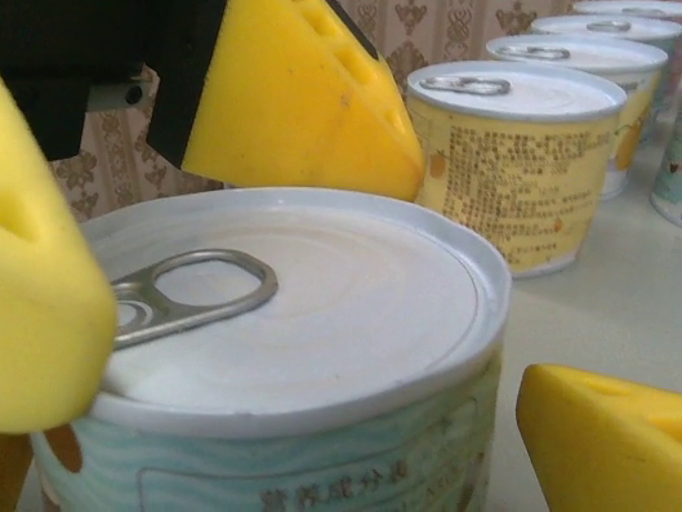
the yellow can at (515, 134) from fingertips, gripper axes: Right 76 mm / up 24 mm / forward 83 mm.
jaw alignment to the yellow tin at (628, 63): Right 150 mm / up 36 mm.
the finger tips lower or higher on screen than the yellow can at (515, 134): Lower.
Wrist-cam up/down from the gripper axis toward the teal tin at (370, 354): Up.
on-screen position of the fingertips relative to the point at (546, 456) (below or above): Above.
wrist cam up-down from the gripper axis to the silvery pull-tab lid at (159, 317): Up 28 mm.
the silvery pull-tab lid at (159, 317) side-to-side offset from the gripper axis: Left 17 mm.
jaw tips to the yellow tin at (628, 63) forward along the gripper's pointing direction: 144 mm.
